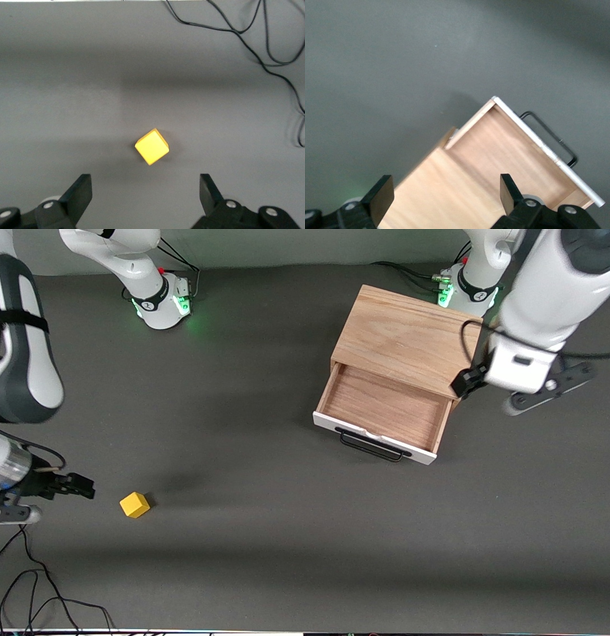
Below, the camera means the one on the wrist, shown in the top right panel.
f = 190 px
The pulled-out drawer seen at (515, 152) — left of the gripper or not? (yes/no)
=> No.
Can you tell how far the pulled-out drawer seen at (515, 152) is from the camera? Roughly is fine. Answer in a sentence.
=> Its depth is about 459mm.
